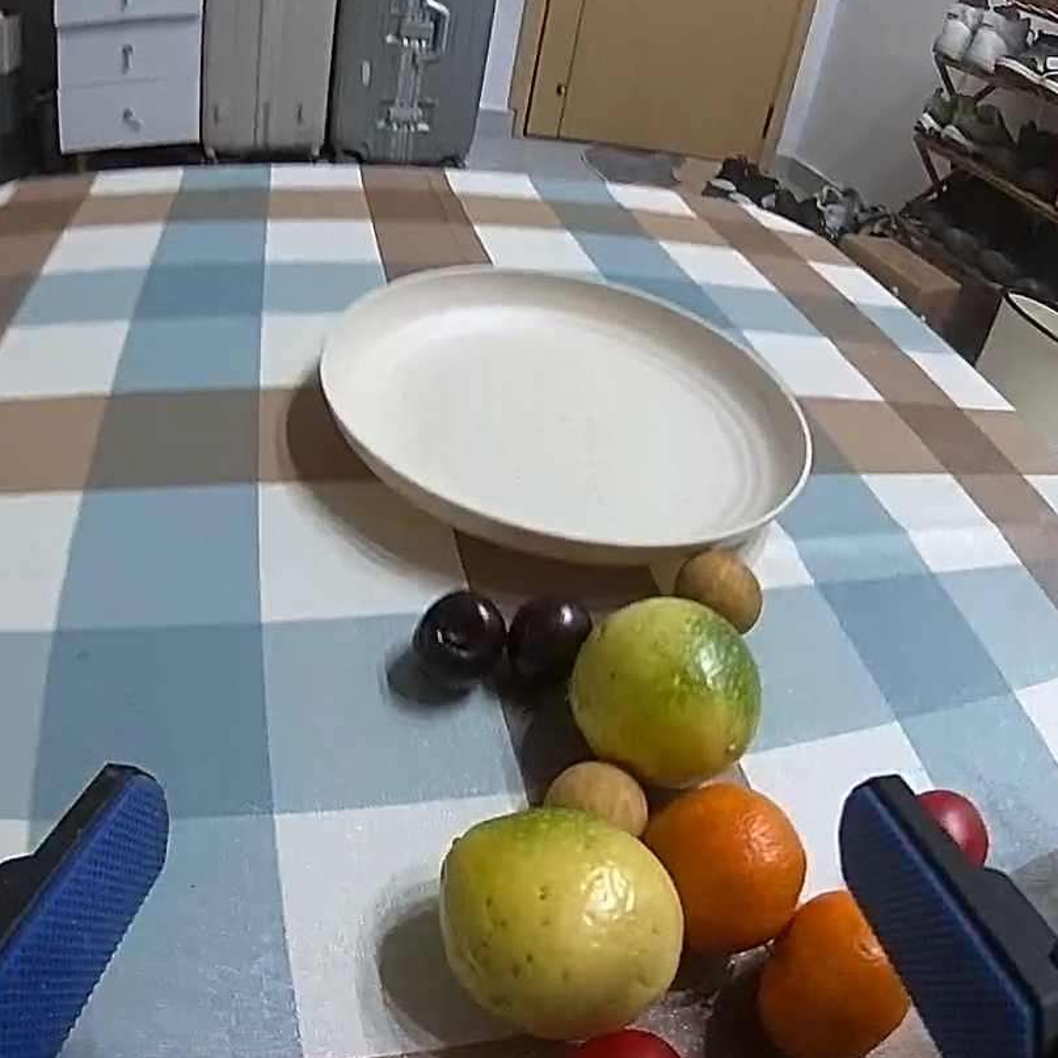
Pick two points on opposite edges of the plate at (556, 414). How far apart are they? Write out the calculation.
Real size ~ 19.3 cm
Edge pixels: (320, 368), (809, 466)
Apparent size = sqrt((809 - 320)**2 + (466 - 368)**2) = 499 px
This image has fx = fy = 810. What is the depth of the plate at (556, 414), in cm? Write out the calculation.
Distance from the camera = focal length * real size / apparent size = 810 * 19.3 / 499 = 31.3 cm
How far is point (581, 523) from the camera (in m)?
0.286
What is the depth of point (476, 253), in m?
0.458
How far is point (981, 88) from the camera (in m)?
1.443
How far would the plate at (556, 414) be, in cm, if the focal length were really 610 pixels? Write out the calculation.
Distance from the camera = focal length * real size / apparent size = 610 * 19.3 / 499 = 23.6 cm
